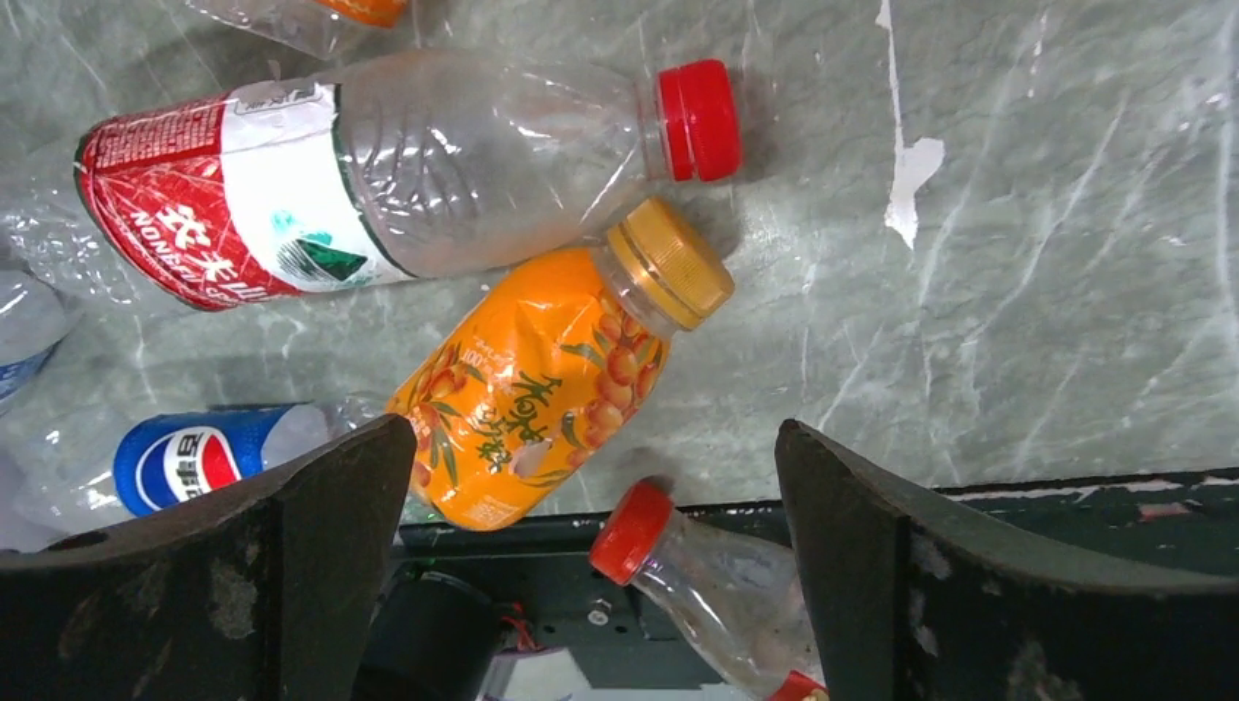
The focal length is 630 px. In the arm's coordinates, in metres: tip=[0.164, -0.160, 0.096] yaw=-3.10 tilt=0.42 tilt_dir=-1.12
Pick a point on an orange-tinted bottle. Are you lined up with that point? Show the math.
Orange-tinted bottle: at (535, 380)
Going straight down, the gripper lands at: (620, 352)
Gap right in the image ≈ -0.023 m
Gap up in the image ≈ -0.009 m
Image right, in the arm's axes = (cos(yaw), sin(yaw)) = (cos(-3.10), sin(-3.10)) = (-0.999, -0.042)
Image up, in the arm's axes = (-sin(yaw), cos(yaw)) = (0.042, -0.999)
Move = gap right * image right + gap up * image up = -0.023 * (-0.999, -0.042) + (-0.009) * (0.042, -0.999) = (0.023, 0.010) m
New position = tip + move = (0.164, -0.160) + (0.023, 0.010) = (0.187, -0.150) m
Length of the move = sqrt(0.023^2 + 0.010^2) = 0.025 m
Lined up (within 0.02 m)? 0.025 >= 0.02, so no
